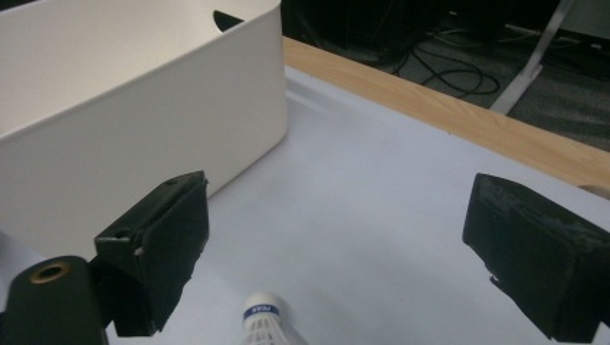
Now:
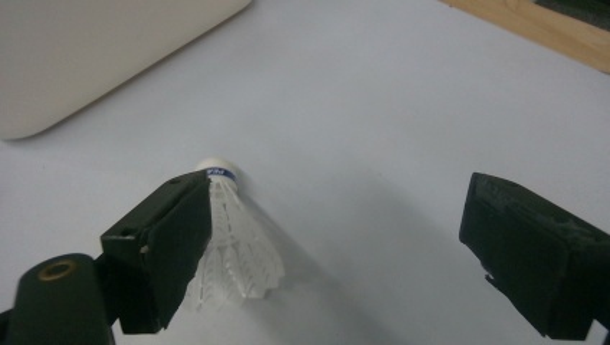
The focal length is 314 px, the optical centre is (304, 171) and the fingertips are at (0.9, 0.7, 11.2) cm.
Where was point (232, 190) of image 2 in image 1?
[276, 323]
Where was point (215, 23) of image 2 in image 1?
[254, 161]
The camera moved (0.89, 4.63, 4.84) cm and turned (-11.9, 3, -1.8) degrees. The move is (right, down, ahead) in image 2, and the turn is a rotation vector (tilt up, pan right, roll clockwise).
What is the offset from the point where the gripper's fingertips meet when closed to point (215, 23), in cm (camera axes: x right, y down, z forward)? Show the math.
In image 1: (254, 161)
Lens distortion: small
Without the rotation = (254, 161) rotated by (11.9, -3, 1.8) degrees = (237, 92)
Shift in y = 92 − 23 = 69 px
Pixels from centre = 92 − 171 = -79 px
Depth = (focal length × move down − pixels from centre × move ahead) / shift = (314 × 4.63 − (-79) × 4.84) / 69 = (1453.82 − (-382.36)) / 69 = 1836.18 / 69 = 26.6 cm
Right of the camera = (x − centre x) × depth / focal length = (215 − 304) × 26.6 / 314 = -7.5 cm
Down from the camera = (y − centre y) × depth / focal length = (23 − 171) × 26.6 / 314 = -12.5 cm
From the fingertips = (right, down, depth) − fingertips = (-7.5, -12.5, 26.6) − (0.9, 0.7, 11.2) = (-8.4, -13.2, 15.4) cm
Between the fingers? no
